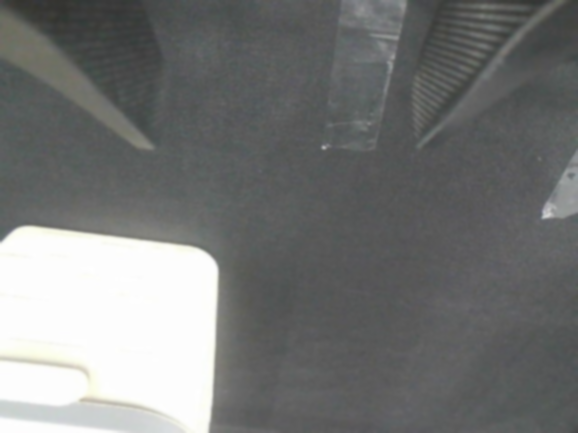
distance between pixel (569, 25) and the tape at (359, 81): 30.3 cm.
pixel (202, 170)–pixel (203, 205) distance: 3.9 cm.
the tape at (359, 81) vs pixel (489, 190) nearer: The tape at (359, 81).
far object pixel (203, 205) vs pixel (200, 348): Pixel (203, 205).
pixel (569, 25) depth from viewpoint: 6.5 cm.
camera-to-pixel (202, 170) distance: 41.0 cm.
